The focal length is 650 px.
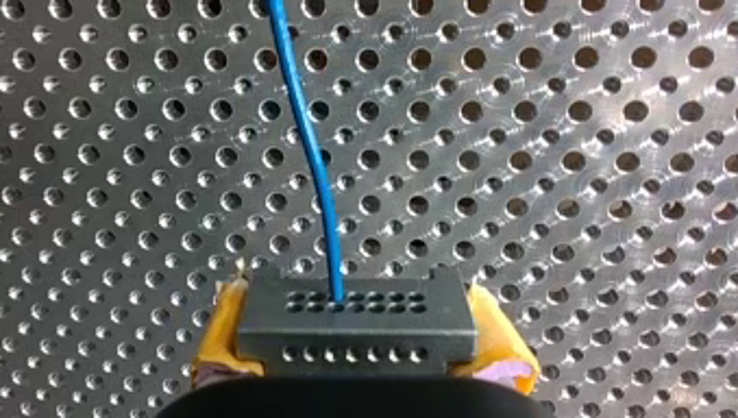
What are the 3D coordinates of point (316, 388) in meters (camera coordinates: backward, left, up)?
(-0.078, 0.006, -0.022)

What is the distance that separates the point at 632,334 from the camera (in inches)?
11.40

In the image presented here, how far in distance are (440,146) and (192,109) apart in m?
0.102

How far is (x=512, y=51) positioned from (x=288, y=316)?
0.168m

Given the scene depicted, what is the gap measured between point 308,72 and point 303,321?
16.1 cm

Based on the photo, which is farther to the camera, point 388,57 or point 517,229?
point 517,229

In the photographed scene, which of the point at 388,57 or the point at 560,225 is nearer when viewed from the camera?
the point at 388,57

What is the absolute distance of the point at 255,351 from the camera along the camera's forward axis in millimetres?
113

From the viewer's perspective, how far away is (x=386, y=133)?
264 millimetres

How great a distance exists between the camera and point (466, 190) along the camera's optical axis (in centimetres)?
27.0

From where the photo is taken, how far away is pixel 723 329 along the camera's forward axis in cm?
28.5

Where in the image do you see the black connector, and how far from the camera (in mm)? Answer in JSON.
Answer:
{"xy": [355, 312], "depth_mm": 115}

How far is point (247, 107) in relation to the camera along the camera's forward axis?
0.866 ft

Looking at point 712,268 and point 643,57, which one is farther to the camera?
point 712,268

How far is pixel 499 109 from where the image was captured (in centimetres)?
25.6

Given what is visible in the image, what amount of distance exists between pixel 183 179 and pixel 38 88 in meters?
0.069

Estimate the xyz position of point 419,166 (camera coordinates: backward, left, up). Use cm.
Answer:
(-27.0, -2.1, 1.7)

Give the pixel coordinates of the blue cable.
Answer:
(305,120)

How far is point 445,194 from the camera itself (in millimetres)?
272
